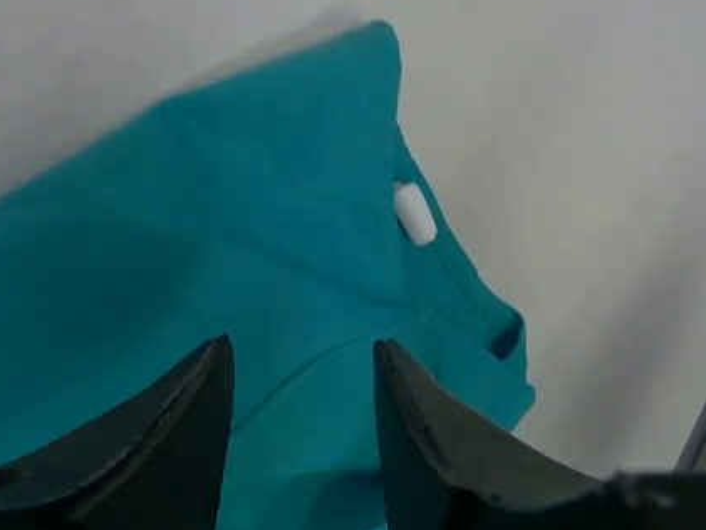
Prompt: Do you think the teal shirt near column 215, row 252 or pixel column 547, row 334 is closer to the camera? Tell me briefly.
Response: Going with the teal shirt near column 215, row 252.

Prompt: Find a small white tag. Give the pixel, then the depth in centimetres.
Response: column 415, row 213, 27.3 centimetres

